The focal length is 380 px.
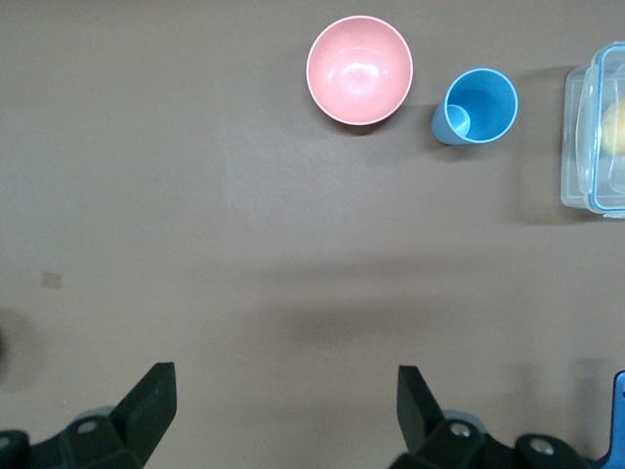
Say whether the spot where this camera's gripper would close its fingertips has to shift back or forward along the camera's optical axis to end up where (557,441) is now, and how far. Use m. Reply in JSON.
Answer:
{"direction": "back", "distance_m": 0.068}

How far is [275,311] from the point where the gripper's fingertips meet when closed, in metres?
0.408

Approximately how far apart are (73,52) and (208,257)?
0.352 meters

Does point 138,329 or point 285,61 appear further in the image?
point 138,329

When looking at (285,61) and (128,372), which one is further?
(128,372)

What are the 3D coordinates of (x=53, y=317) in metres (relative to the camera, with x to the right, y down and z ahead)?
(-0.403, 0.125, 0.577)

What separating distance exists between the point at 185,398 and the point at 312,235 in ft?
1.054

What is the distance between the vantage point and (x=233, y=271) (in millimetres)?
561

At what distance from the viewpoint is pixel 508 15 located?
516 mm

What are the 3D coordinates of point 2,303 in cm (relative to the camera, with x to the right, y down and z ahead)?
(-48.1, 10.4, 57.6)

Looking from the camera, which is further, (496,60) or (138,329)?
(138,329)

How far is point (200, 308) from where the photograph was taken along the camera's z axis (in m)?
0.568

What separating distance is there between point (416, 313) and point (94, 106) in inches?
22.06

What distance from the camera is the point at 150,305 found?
1.871ft

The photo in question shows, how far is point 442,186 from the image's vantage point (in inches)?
21.30

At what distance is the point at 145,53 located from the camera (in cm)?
53.5

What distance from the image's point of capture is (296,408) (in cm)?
58.0

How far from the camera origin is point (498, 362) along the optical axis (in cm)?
56.3

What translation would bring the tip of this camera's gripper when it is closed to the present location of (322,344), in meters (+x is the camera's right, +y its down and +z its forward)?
(0.022, 0.103, 0.404)

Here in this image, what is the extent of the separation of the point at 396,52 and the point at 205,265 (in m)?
0.397

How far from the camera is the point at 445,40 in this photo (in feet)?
1.711

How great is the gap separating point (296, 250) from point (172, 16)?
376 millimetres

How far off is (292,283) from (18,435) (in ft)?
1.504

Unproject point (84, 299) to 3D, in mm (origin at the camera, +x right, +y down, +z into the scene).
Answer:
(-352, 97, 572)

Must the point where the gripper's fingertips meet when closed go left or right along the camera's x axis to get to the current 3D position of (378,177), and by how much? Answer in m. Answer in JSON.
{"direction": "right", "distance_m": 0.102}
